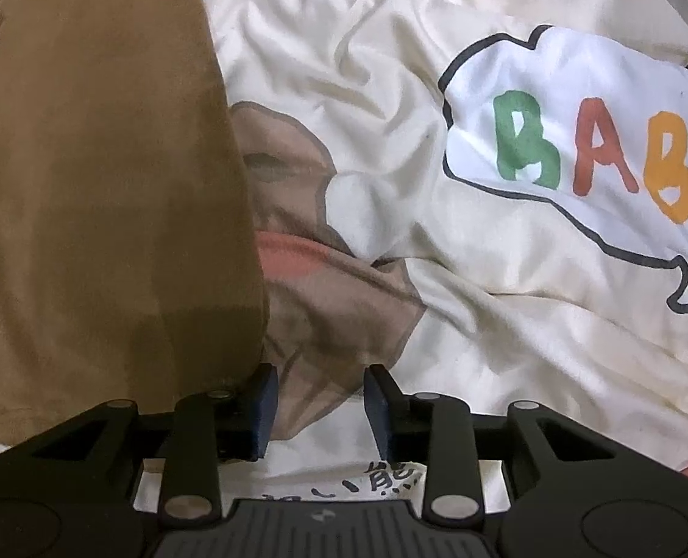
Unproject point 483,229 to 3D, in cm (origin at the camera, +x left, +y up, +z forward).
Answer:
(-4.8, 1.7, 15.0)

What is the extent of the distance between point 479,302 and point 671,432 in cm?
10.1

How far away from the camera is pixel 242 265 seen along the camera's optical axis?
162 mm

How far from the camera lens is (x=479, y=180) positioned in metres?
0.150

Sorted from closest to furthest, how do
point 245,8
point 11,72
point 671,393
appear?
point 671,393 < point 245,8 < point 11,72

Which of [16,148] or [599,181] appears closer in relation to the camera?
[599,181]

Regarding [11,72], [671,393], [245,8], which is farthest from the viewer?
[11,72]

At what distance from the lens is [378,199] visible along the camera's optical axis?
0.155 m

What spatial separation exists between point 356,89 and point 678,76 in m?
0.138

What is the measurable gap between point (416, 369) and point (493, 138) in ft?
0.280

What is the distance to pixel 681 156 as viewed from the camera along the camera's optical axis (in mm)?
136

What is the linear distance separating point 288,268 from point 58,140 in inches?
5.21

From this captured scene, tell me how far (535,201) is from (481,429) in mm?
92

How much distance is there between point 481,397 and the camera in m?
0.140

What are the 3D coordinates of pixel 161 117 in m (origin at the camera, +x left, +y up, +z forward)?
(0.075, 0.067, 0.167)

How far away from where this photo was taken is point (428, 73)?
0.153 meters

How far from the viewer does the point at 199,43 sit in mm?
165

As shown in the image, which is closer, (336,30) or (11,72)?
(336,30)

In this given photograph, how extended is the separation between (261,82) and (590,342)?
157 millimetres

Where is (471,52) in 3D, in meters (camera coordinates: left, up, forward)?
(-0.049, 0.085, 0.151)

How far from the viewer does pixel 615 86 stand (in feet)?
0.462

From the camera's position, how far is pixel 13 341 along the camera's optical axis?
0.179m

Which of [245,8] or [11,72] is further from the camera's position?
[11,72]
